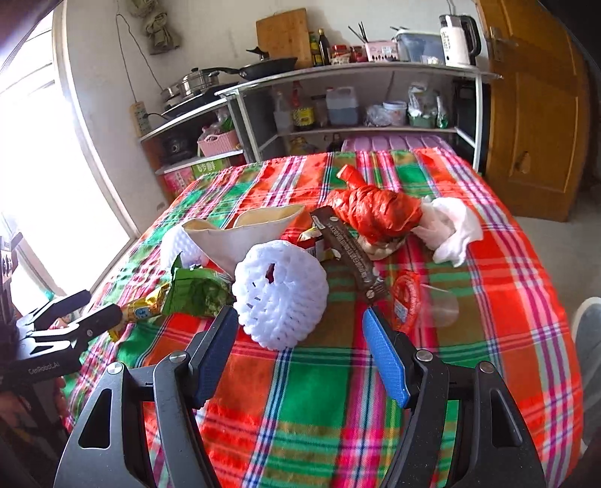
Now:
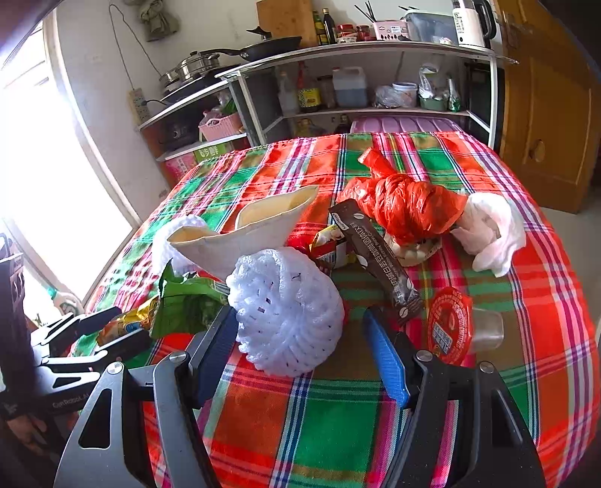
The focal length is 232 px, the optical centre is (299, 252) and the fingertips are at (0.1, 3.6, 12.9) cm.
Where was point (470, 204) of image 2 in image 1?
[431, 207]
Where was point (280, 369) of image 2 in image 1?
[272, 342]
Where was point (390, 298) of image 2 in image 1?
[358, 282]
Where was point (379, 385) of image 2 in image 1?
[353, 352]
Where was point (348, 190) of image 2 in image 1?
[328, 200]
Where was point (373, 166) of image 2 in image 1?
[348, 179]
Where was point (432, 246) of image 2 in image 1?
[397, 243]
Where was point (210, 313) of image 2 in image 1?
[212, 296]
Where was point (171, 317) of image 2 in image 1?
[179, 297]
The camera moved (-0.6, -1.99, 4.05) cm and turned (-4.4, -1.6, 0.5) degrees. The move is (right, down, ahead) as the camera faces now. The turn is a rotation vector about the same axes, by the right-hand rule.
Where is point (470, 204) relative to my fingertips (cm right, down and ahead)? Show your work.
In image 1: (431, 207)
Lens distortion: too large to triangulate
Depth ≈ 14.4 cm
Right of the camera ≈ 13.7 cm
Down from the camera ≈ -3.8 cm
From the fingertips = (right, down, depth) - fingertips = (13.7, -3.8, 14.4) - (0.1, 3.6, 12.9) = (13.6, -7.4, 1.5) cm
If I closed now, would that point be between the fingertips? no
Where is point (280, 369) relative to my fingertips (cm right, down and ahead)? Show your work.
In image 1: (272, 342)
Lens distortion: too large to triangulate
Depth ≈ 11.3 cm
Right of the camera ≈ -1.0 cm
Down from the camera ≈ 6.3 cm
From the fingertips = (right, down, depth) - fingertips = (-1.0, 6.3, 11.3) - (0.1, 3.6, 12.9) = (-1.1, 2.7, -1.6) cm
If I closed now, would that point be between the fingertips? no
